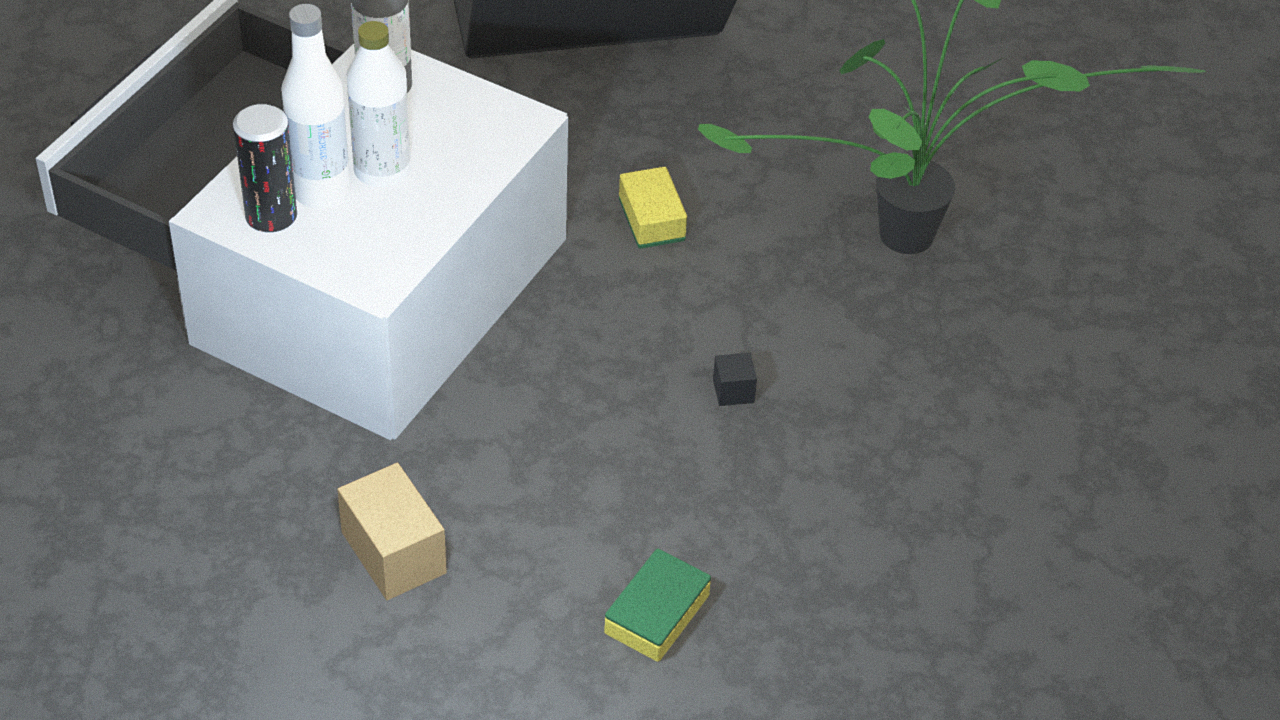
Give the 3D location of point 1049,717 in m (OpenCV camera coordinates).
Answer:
(0.391, 0.342, 2.134)

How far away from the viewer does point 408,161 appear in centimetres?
232.3

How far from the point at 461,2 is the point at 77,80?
480mm

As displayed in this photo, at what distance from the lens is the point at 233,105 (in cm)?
252.6

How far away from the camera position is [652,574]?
2.190 metres

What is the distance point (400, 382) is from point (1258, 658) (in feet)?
2.950

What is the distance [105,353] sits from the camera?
7.876 feet

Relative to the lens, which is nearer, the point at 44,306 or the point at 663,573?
the point at 663,573

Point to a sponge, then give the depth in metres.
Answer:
(657, 604), 2.166 metres

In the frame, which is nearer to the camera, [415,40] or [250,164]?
[250,164]

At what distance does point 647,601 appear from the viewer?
2168 mm

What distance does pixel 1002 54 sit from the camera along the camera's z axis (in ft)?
9.158

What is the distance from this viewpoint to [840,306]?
2.488m

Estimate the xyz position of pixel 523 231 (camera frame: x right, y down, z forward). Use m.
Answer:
(-0.126, -0.139, 2.422)

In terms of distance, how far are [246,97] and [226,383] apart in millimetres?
360

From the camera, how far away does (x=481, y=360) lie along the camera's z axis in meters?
2.414

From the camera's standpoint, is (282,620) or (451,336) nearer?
(282,620)

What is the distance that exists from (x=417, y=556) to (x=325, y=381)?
0.252 m
